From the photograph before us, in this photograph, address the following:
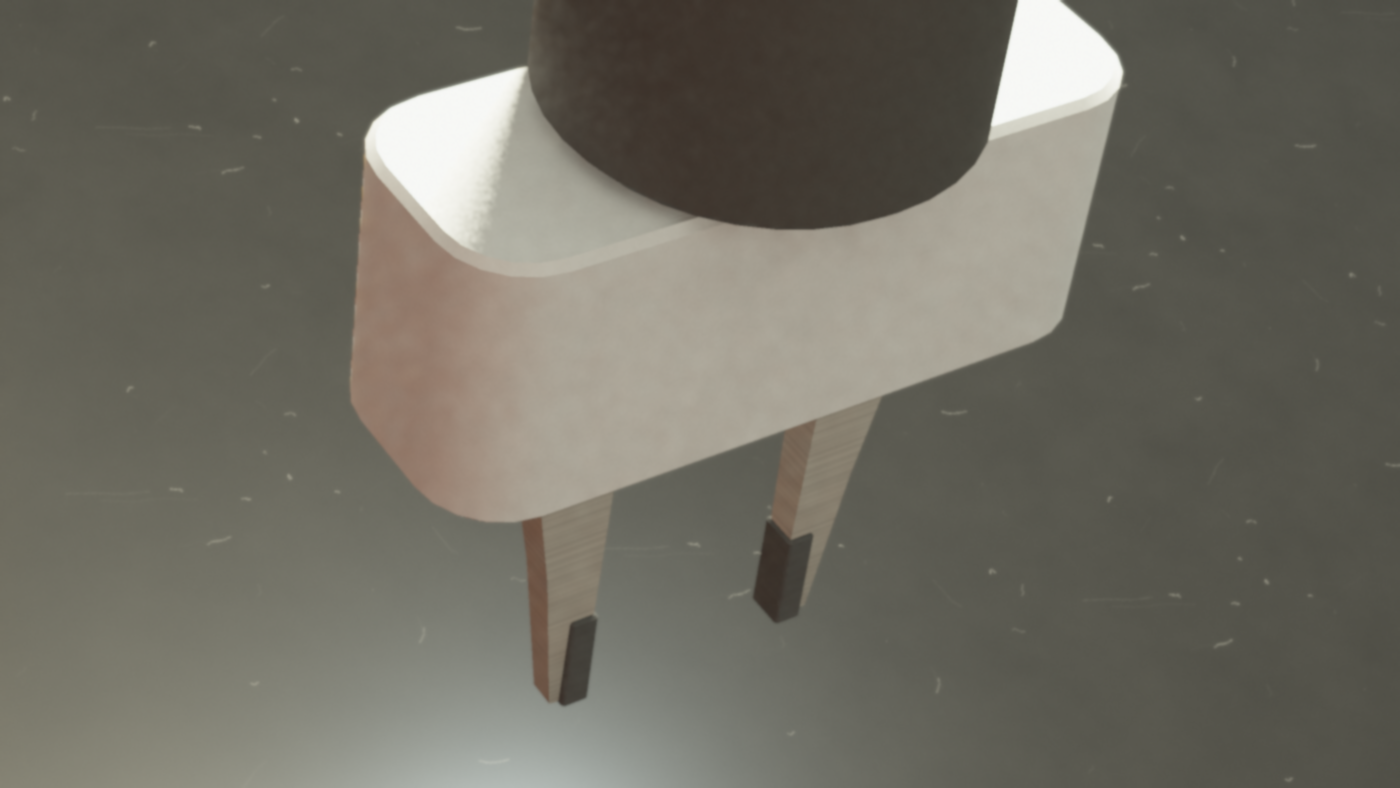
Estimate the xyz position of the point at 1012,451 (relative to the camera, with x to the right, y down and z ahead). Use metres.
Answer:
(0.175, 0.032, 1.812)

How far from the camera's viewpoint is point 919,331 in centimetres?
53.5

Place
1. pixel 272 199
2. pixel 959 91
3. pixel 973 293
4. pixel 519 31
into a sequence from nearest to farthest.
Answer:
pixel 959 91, pixel 973 293, pixel 272 199, pixel 519 31

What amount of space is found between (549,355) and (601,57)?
0.04 m

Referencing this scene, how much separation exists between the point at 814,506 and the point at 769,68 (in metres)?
0.14

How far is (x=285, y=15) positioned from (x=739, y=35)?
148.1cm

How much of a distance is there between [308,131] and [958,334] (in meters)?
1.34

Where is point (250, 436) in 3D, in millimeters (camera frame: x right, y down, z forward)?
(-233, 22, 1682)

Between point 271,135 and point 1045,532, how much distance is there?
1.610 feet

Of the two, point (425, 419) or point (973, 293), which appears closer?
point (425, 419)

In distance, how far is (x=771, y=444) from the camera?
1770mm

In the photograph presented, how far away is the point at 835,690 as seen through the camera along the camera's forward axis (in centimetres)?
166.2

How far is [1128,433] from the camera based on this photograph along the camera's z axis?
184.5 cm

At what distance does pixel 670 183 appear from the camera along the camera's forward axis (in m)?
0.48

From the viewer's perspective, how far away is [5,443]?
1639 millimetres

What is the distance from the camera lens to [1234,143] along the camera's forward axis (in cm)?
205.0

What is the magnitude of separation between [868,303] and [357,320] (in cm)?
8.2

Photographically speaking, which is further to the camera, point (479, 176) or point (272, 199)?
point (272, 199)

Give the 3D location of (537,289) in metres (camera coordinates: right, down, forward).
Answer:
(-0.024, -0.015, 0.476)

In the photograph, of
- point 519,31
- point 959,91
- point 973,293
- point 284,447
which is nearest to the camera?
point 959,91

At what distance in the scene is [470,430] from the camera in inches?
19.47

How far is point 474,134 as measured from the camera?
0.50 meters
